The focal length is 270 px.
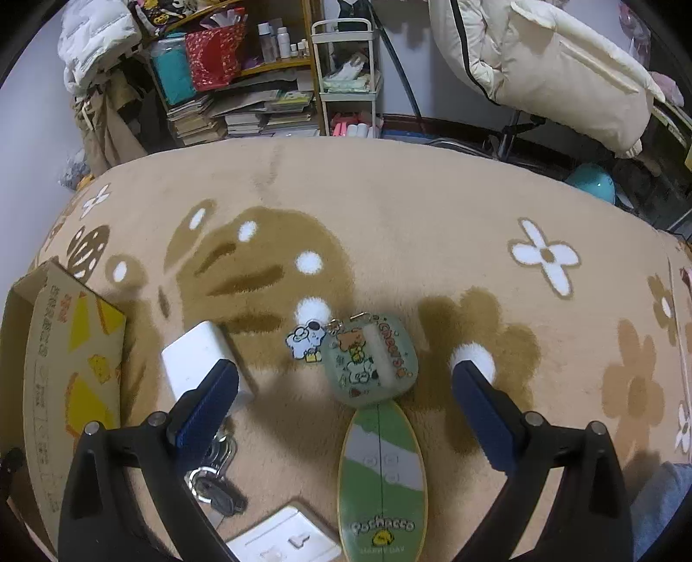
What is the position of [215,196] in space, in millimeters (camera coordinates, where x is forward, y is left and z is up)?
(270, 148, 105)

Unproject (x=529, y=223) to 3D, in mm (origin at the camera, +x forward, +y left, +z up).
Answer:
(229, -197, 68)

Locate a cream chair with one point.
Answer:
(549, 73)

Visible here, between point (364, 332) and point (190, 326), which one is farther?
point (190, 326)

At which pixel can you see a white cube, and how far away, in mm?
(194, 363), 152 mm

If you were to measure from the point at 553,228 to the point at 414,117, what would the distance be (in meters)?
1.063

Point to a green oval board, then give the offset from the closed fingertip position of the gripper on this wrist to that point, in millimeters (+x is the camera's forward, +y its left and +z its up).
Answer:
[381, 480], offset (-1, -21, -79)

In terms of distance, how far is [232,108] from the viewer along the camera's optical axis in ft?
2.660

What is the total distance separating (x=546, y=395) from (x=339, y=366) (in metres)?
0.158

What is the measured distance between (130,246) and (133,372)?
160 millimetres

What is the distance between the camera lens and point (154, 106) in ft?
2.532

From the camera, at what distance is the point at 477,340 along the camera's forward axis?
0.563ft

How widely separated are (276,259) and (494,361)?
18.7cm

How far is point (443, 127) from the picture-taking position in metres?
1.014

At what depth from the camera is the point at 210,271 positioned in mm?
216

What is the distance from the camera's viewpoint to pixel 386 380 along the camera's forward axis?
141 mm

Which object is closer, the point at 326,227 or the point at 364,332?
the point at 364,332

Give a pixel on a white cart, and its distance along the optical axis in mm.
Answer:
(346,82), 704 mm

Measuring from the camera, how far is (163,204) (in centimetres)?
27.7

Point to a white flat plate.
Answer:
(285,540)

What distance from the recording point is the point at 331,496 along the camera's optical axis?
12.9cm

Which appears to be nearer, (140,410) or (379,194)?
(140,410)
